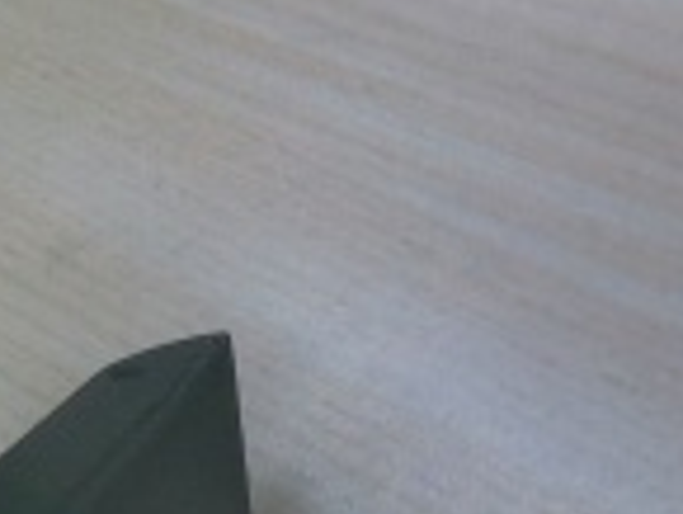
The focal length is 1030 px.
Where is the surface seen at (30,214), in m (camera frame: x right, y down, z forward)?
(-0.037, -0.005, 0.136)

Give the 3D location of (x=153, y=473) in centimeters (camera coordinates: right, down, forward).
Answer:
(-1.3, 1.5, 7.6)

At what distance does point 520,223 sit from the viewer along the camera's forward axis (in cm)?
12.3

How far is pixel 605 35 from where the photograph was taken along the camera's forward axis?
0.445 ft

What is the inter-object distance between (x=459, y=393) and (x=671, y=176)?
0.038 m

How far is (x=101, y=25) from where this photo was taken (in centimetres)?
15.2

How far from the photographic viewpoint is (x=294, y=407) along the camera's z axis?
0.378 ft

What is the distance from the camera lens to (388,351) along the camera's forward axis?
11.7 cm

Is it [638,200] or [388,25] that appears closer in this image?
[638,200]

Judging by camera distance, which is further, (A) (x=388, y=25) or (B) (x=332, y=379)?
(A) (x=388, y=25)

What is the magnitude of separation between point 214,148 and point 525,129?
39 millimetres

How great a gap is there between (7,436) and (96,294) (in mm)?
19

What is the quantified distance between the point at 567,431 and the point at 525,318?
1.5 cm

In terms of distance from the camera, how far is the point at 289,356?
0.119 m

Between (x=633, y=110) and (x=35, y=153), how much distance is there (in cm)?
7.6

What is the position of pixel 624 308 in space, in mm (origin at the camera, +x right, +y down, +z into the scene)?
(32, 6, 114)

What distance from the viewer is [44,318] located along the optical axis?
12.7cm

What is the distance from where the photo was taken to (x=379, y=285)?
122 mm

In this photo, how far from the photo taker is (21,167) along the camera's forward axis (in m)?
0.141

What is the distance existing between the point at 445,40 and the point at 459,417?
5.5cm
